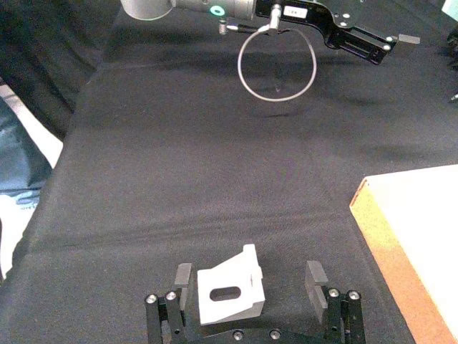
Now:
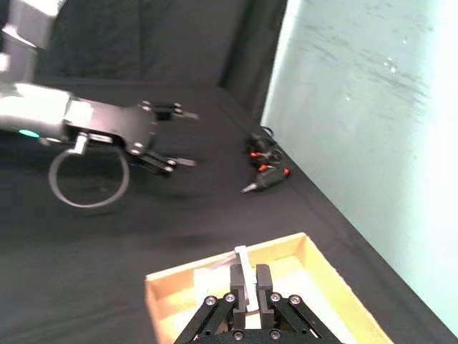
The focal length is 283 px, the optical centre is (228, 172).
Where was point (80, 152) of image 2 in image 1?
[276, 27]
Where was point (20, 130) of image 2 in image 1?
[211, 8]
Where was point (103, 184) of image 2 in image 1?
[277, 86]
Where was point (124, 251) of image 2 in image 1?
[312, 154]
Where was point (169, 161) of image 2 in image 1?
[386, 38]
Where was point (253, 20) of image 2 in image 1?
out of view
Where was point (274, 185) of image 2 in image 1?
out of view
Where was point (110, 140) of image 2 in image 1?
[306, 16]
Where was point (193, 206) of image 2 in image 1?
[384, 113]
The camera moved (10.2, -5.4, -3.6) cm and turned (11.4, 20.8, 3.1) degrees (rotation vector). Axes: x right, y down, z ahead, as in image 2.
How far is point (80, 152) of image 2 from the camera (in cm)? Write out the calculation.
In image 1: (276, 27)
Lens distortion: small
Without the rotation = (276, 27) rotated by (-11.4, -20.8, -3.1) degrees = (166, 92)
Shift in x = 166 - 80 = 86 px
Pixels from centre = 166 - 228 = -62 px
Depth = (focal length × move right - pixels from centre × move ahead) / shift = (283 × 10.2 - (-62) × (-3.6)) / 86 = (2886.6 - 223.2) / 86 = 2663.4 / 86 = 31.0 cm
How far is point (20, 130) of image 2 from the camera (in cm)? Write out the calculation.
In image 1: (211, 8)
Lens distortion: small
Without the rotation = (211, 8) rotated by (-11.4, -20.8, -3.1) degrees = (99, 69)
Shift in x = 99 - 20 = 79 px
Pixels from centre = 99 - 228 = -129 px
Depth = (focal length × move right - pixels from centre × move ahead) / shift = (283 × 10.2 - (-129) × (-3.6)) / 79 = (2886.6 - 464.4) / 79 = 2422.2 / 79 = 30.7 cm
